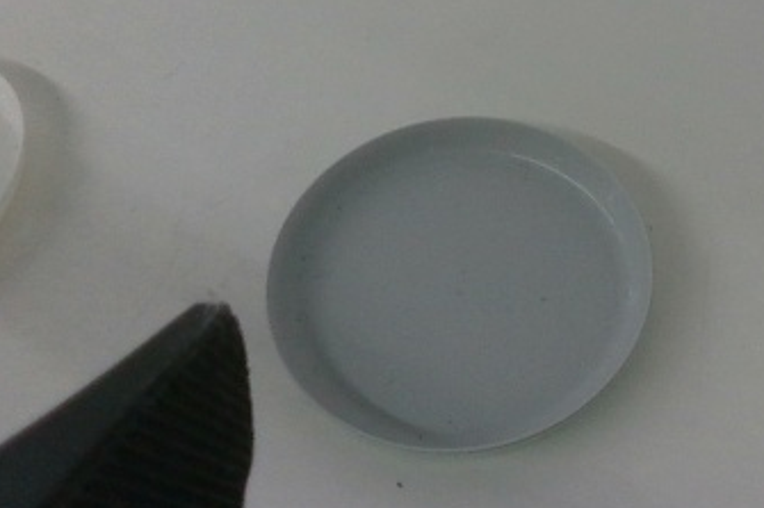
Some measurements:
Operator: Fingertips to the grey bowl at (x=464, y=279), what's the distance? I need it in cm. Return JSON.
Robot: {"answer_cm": 40.1}
